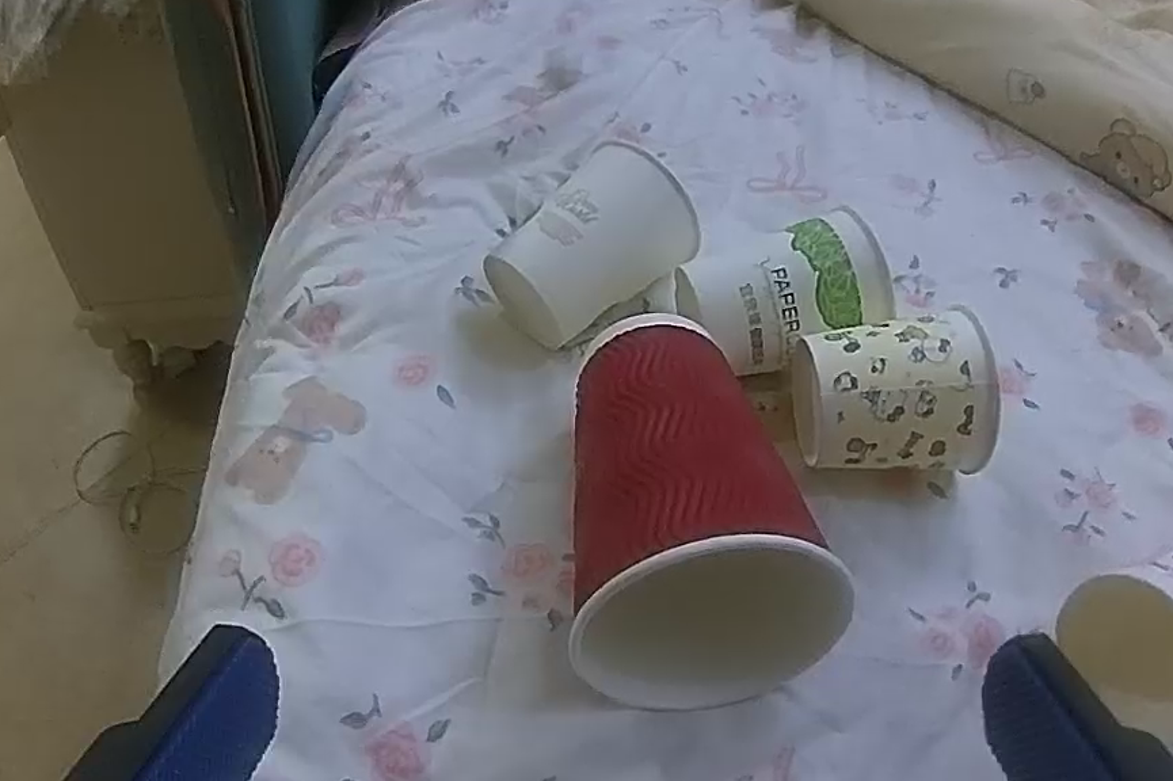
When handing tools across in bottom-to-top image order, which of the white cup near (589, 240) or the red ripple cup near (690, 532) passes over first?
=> the red ripple cup
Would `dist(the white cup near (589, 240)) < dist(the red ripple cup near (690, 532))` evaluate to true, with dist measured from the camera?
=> no
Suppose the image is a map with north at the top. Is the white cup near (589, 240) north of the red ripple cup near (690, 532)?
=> yes
